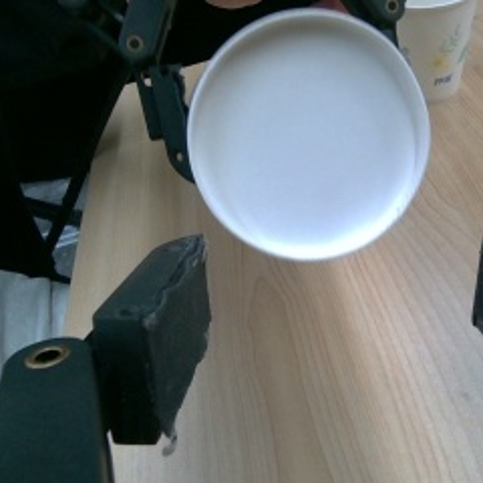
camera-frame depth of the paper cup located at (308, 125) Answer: 4.1 inches.
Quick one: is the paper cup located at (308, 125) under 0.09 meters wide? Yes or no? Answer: Yes.
